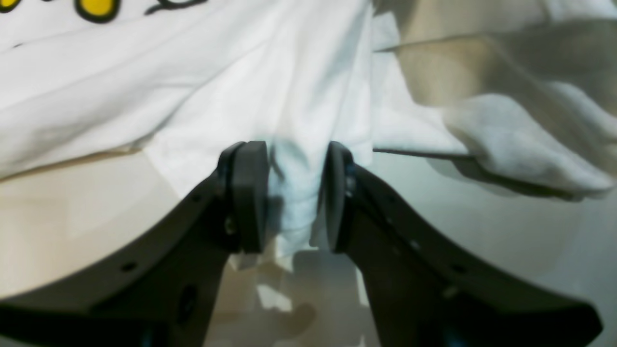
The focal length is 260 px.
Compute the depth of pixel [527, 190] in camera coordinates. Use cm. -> 14.9 cm
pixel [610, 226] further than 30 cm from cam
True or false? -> false
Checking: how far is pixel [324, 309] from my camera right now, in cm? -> 12.7 cm
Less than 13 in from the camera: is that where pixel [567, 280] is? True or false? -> true
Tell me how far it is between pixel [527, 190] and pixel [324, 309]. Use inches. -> 5.1 in
